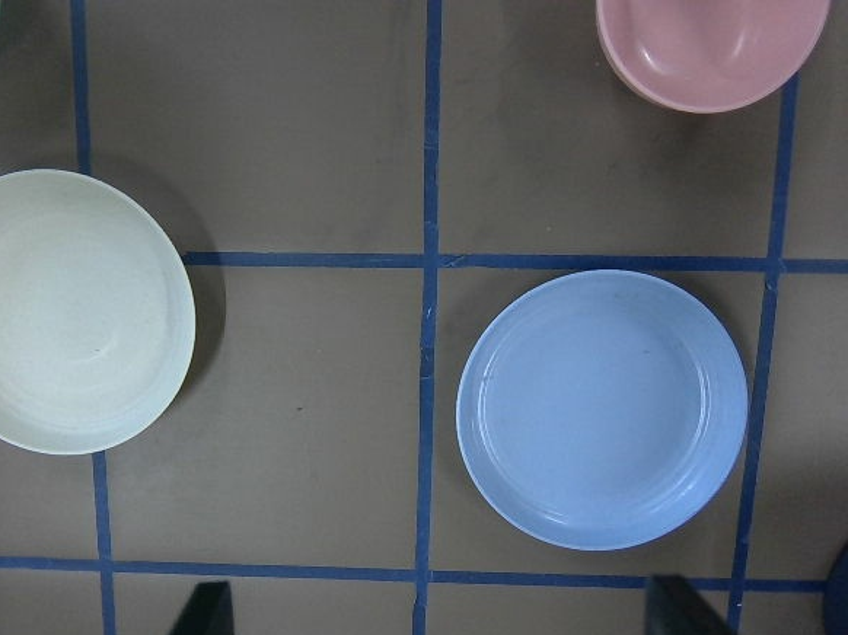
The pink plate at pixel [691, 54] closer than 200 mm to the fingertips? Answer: No.
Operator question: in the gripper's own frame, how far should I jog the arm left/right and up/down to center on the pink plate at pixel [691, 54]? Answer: Right: 187 mm, then up: 218 mm.
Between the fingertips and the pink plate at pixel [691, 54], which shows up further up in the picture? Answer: The pink plate at pixel [691, 54].
